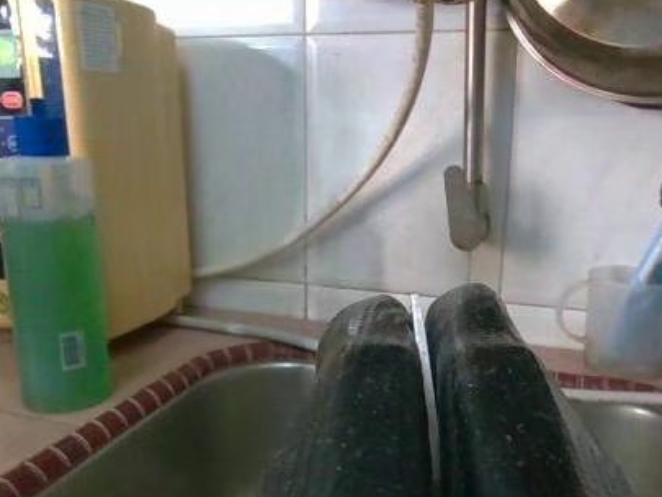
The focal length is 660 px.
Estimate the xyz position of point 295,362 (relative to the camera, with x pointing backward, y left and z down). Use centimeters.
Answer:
(-57.5, 3.2, 10.0)

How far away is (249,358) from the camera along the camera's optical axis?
576mm

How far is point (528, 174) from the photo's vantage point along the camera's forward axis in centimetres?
56.3

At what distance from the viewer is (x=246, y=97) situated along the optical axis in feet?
2.105

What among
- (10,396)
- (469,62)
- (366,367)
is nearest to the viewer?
(366,367)

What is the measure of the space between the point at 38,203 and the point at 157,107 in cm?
19.0

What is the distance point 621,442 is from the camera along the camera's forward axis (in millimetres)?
476

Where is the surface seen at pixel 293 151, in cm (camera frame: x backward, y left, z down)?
(-63.4, 3.6, -9.2)

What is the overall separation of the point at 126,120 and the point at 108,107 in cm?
2.5

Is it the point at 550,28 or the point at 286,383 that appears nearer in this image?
the point at 550,28

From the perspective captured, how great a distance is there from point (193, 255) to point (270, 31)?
0.768 feet

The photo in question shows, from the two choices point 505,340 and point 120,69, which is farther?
point 120,69

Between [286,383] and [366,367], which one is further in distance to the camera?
[286,383]

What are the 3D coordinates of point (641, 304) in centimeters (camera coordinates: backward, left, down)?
(-49.1, -23.8, 4.3)

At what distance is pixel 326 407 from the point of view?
67 millimetres

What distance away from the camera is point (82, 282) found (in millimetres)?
448

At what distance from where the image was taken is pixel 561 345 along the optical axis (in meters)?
0.571

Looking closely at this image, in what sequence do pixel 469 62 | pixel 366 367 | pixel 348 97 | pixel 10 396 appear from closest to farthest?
pixel 366 367
pixel 10 396
pixel 469 62
pixel 348 97

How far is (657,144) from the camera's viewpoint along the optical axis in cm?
52.4

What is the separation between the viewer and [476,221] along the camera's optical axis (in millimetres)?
520

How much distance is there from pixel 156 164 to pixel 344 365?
21.72 inches

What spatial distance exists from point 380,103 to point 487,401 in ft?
1.815

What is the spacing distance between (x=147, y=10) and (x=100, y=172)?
0.150m
